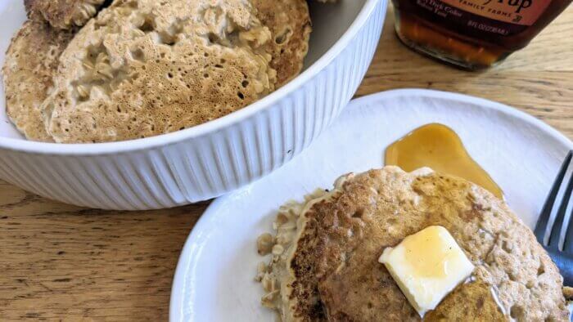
Which one is less deep in the scene, the pat of butter or the maple syrup puddle? -> The pat of butter sits closer.
Let's figure out how wide the pat of butter is. -> About 22 mm across.
What's the depth to the fork tine at [551, 201]? -> 276 mm.
